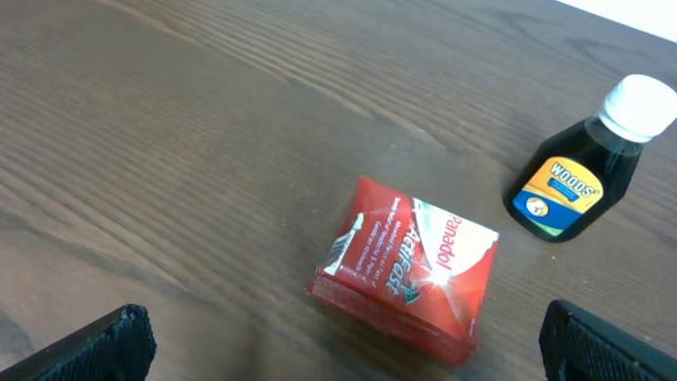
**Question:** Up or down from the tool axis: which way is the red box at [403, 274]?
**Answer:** Move the gripper down.

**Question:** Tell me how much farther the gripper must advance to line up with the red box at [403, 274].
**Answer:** Roughly 3.6 inches.

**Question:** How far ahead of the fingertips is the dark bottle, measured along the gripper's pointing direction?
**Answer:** About 5.5 inches along the axis.

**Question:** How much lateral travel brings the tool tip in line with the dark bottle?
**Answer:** Maybe 5.3 inches right.

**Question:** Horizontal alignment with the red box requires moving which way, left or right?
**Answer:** I'd say right.

